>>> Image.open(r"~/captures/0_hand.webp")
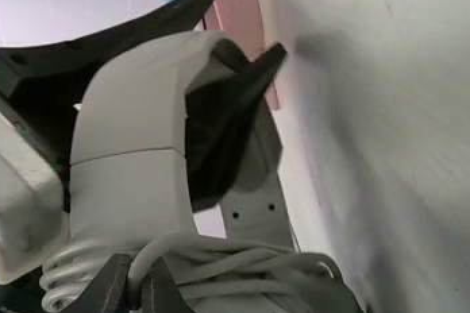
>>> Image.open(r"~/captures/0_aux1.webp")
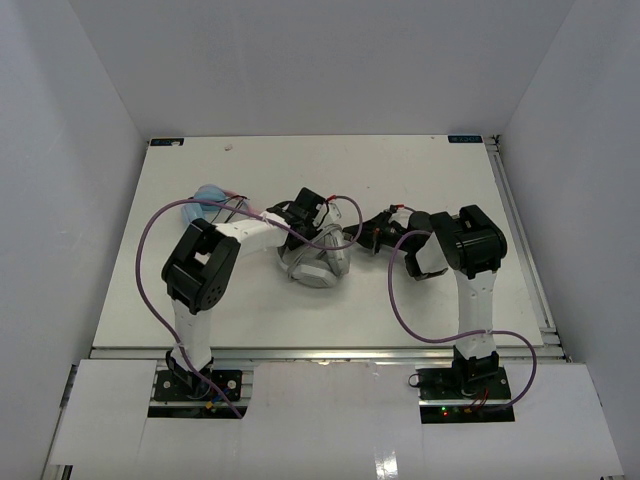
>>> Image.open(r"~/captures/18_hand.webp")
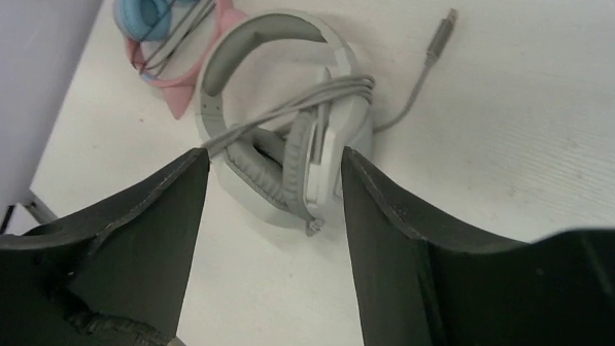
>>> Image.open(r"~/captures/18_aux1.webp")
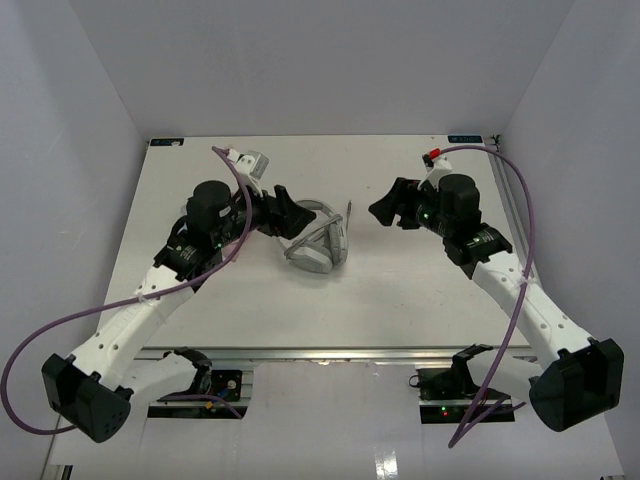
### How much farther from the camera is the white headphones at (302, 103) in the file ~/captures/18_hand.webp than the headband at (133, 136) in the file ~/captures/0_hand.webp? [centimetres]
14.8 cm

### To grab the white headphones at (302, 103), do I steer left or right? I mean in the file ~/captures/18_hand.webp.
right

